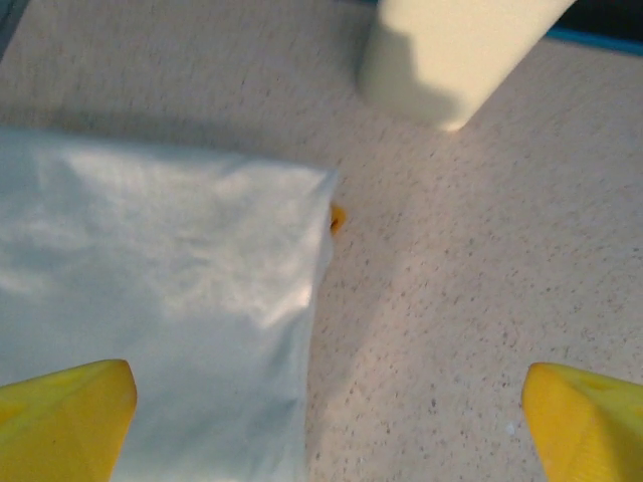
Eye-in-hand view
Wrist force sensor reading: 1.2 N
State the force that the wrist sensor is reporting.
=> 1.2 N
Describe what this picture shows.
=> Two yellow gripper fingers are held over a speckled light surface with a pale cloth-like sheet on the left, a small orange object peeking out at its edge, and a cream-coloured object near the top.
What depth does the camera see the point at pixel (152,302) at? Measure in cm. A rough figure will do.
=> Somewhere near 21 cm.
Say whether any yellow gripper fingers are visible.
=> Yes, yellow gripper fingers are visible at the lower left and lower right.
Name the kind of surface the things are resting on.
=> A speckled, light-coloured countertop or tabletop
